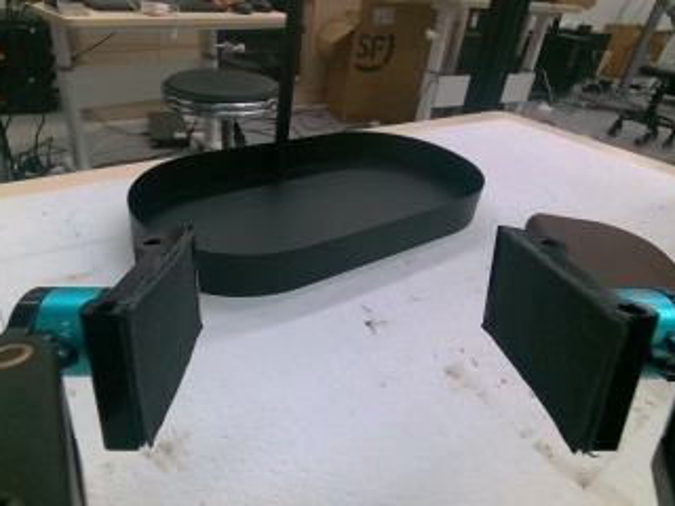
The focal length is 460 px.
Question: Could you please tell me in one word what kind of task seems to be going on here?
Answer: Manipulation

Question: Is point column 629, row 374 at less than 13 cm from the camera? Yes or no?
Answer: yes

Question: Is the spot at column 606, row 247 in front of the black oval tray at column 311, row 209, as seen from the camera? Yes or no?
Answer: yes

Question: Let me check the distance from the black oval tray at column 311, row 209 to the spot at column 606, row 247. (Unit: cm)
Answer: 21.1

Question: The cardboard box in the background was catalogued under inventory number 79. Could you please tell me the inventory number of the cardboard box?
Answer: The cardboard box's inventory number is 79.

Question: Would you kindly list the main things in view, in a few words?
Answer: Gripper jaws, oval tray, brown object, table, stool, cardboard box

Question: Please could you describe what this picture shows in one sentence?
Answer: A two-jawed gripper is held over a white work surface with a black oval tray and a dark brown object on it, with a stool and a cardboard box in the background.

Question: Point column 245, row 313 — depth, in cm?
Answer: 25.8

